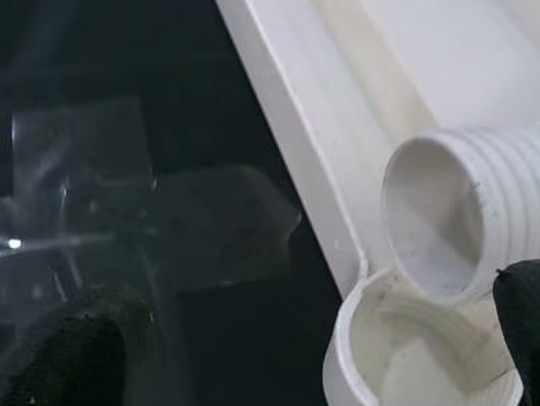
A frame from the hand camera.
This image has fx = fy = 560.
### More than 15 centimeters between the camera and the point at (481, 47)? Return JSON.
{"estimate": true}

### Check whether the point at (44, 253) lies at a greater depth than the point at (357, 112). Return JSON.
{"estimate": false}

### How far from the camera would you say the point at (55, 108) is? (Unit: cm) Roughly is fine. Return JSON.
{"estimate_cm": 28}

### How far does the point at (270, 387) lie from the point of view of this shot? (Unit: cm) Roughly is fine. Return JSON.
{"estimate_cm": 21}

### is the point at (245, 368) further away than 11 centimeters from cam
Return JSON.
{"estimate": true}

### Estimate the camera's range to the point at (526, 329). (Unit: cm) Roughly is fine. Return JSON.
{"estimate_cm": 9}

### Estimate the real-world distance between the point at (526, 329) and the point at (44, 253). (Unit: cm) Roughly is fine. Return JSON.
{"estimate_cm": 19}

